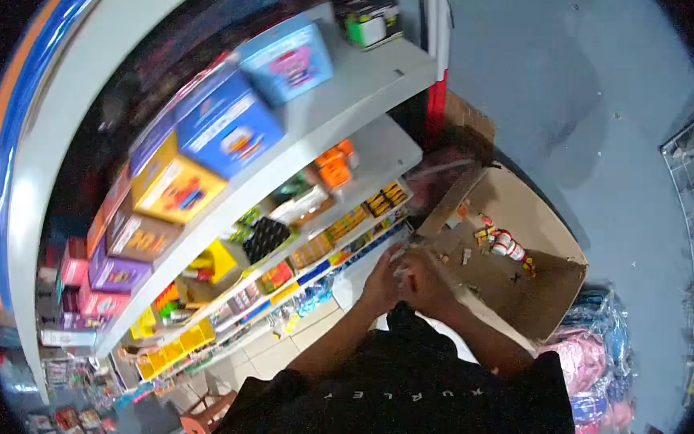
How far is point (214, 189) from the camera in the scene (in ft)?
0.79

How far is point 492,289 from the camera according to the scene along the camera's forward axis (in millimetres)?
829

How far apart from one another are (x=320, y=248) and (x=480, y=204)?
0.64 metres

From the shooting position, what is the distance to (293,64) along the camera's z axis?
0.714ft

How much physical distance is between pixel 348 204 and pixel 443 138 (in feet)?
1.93

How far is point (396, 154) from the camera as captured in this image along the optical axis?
482mm

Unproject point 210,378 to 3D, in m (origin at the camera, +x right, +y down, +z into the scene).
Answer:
(-1.100, 1.259, 1.426)

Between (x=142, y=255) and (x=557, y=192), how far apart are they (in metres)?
0.99

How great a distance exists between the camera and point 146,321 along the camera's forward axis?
16.14 inches

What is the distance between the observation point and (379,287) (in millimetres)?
452

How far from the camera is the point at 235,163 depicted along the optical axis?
0.23m

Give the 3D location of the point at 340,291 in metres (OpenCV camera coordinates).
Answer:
(-0.035, 0.394, 1.275)

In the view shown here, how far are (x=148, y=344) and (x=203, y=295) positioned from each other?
30.3 centimetres

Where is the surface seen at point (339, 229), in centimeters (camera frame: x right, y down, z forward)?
(-2.4, 3.7, 76.7)

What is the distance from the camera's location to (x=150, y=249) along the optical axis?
0.23 m

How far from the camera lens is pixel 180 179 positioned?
0.659ft
